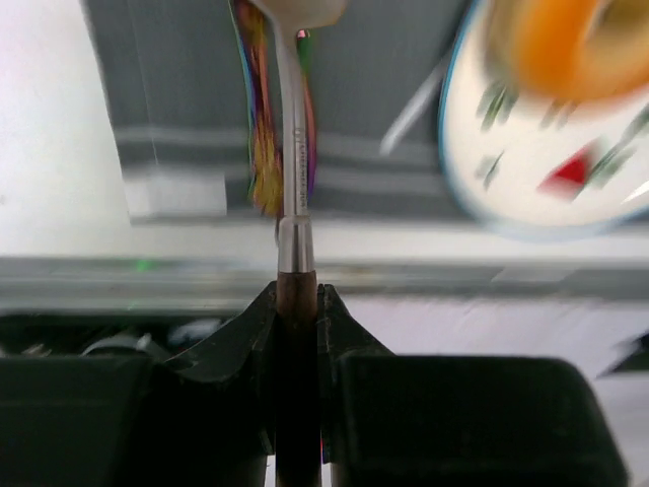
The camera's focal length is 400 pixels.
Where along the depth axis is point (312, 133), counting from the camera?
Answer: 23.1cm
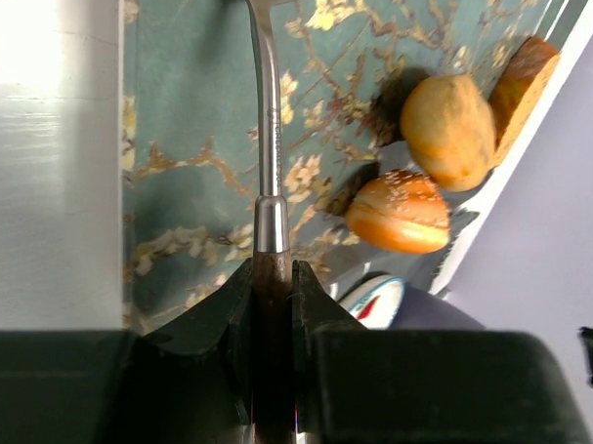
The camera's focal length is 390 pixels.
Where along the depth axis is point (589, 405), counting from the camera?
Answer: 73.1cm
